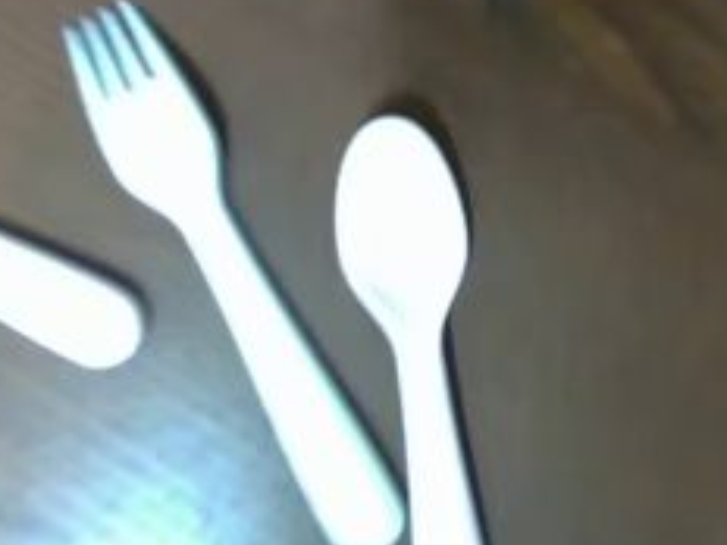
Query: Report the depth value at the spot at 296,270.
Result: Approx. 275 mm
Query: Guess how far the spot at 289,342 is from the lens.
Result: Approx. 274 mm
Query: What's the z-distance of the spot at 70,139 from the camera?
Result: Approx. 274 mm
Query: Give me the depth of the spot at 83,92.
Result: Approx. 271 mm
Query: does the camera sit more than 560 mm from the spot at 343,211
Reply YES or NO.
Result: NO
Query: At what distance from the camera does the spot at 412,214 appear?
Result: Approx. 268 mm
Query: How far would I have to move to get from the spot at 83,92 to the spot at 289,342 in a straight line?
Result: Approx. 85 mm
